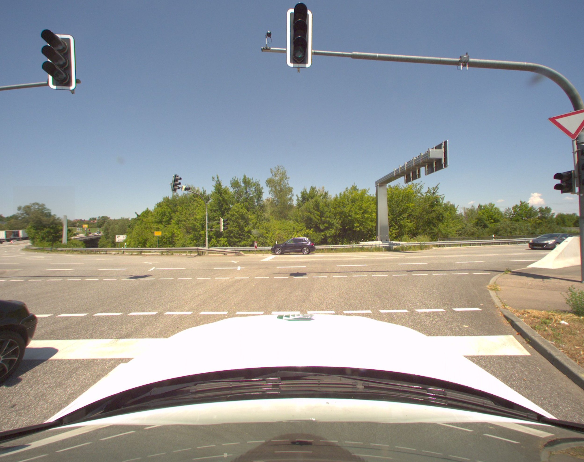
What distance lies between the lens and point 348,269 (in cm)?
949

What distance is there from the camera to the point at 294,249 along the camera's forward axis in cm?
2211

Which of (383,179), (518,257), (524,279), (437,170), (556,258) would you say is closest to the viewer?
(524,279)

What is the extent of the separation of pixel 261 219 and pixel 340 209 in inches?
448

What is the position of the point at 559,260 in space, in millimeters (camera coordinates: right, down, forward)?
(10099, 1097, 8560)

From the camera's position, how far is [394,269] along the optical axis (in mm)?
9338

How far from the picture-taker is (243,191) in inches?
1360

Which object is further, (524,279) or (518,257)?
(518,257)

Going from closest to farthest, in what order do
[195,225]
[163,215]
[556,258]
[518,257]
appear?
1. [556,258]
2. [518,257]
3. [195,225]
4. [163,215]

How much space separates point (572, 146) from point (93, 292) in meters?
13.5

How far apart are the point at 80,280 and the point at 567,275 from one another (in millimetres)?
15716

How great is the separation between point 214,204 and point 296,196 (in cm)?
1158

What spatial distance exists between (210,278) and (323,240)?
20.4 meters

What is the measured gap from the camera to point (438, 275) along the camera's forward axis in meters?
7.59

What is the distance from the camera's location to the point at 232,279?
790 centimetres

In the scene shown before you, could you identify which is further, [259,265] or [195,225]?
[195,225]

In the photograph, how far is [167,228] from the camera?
39807mm

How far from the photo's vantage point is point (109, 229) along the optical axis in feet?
239

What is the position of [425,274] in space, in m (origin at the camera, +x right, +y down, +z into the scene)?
(4.59, 1.47, 7.80)

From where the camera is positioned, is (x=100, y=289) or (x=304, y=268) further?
(x=304, y=268)

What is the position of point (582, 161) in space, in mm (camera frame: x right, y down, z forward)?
(7169, -1687, 5554)

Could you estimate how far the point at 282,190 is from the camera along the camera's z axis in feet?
126

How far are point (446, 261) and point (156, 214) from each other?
144 ft
